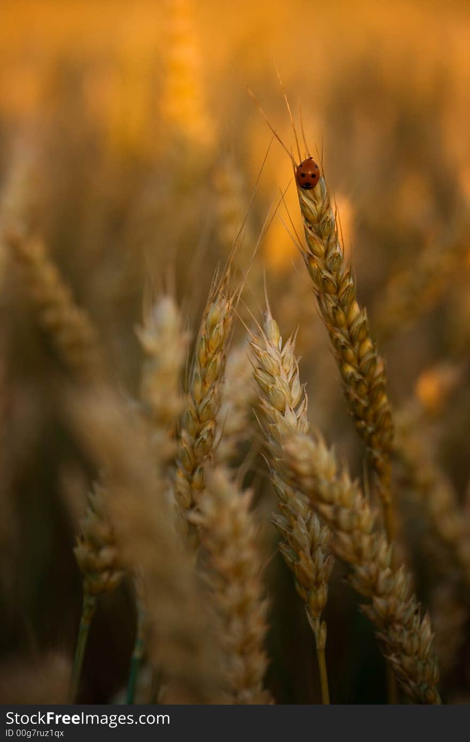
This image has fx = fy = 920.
Tell me the distance from the camera to the green stem @ x=81, y=643. Give it in cm. Digits only.
23
